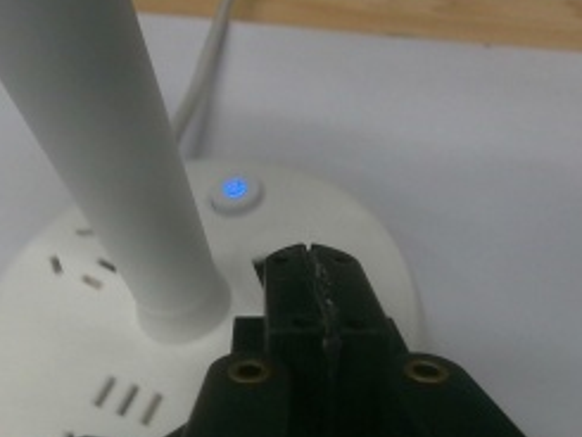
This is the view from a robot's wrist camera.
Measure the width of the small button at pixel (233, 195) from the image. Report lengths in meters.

0.016

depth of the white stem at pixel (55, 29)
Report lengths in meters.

0.068

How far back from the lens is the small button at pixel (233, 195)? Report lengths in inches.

6.0

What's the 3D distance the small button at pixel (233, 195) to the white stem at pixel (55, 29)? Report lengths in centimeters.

8.8

